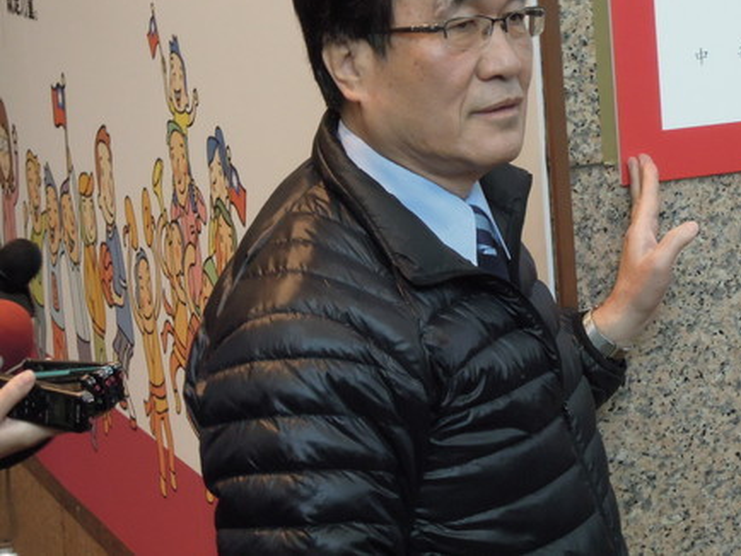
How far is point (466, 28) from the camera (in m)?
2.524
